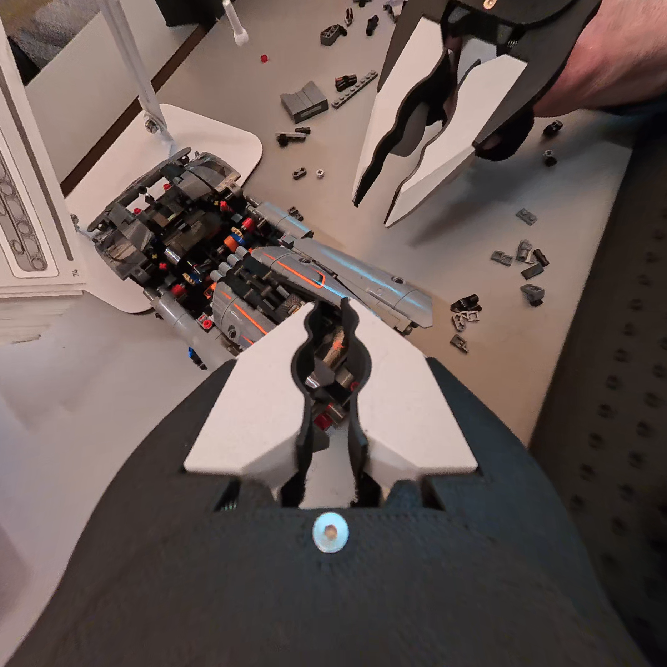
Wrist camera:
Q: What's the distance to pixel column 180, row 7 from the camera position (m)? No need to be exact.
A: 0.36 m, roughly.
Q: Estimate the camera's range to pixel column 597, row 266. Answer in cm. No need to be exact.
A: Roughly 23 cm from the viewpoint.
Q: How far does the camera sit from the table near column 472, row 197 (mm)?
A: It's 269 mm away.
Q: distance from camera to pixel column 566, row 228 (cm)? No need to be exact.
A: I'd estimate 25 cm.
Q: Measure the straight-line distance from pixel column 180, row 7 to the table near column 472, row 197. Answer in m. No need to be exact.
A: It's about 0.43 m.
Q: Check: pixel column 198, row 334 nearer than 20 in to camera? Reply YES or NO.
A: YES.
